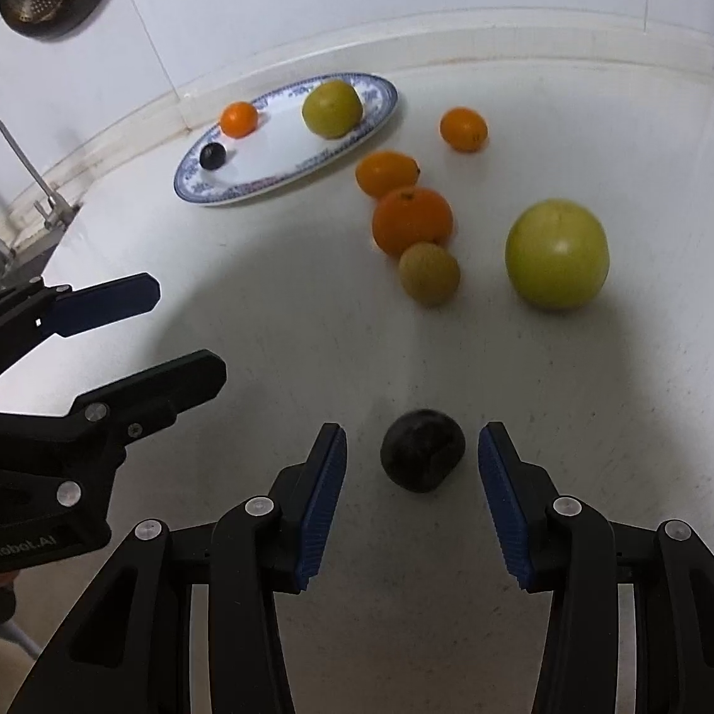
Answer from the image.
If a spotlight sweeping sideways lit the dark round fruit @ (422,445) first and then the large fruit @ (555,248), which way was it moving, left or right? Answer in JSON. -> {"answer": "right"}
If the picture were flipped upside down, would the large fruit @ (555,248) be above the dark round fruit @ (422,445)? Answer in JSON. -> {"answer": "no"}
